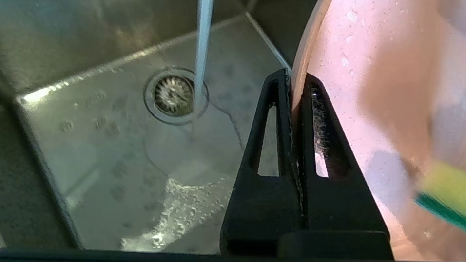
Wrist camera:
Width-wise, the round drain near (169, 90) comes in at 8 centimetres.
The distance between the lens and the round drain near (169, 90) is 56 centimetres.
